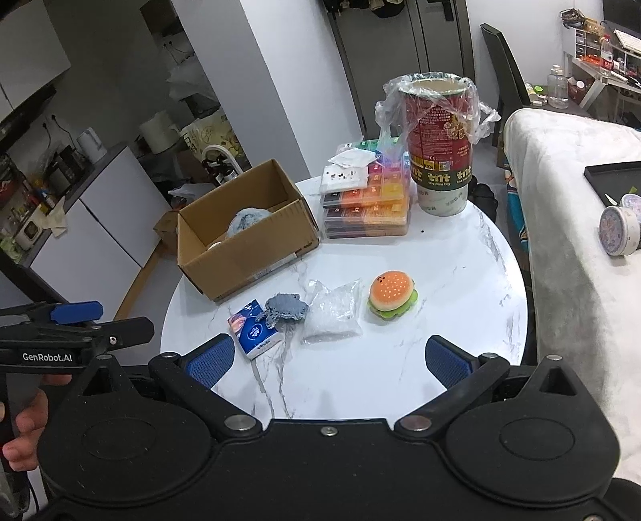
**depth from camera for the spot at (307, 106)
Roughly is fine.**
114 cm

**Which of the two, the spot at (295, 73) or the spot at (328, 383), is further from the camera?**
the spot at (295, 73)

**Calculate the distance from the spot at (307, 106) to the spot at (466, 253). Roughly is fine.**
104 cm

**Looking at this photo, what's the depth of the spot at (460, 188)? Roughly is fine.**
40 cm

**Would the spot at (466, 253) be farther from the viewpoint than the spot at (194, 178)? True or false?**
false

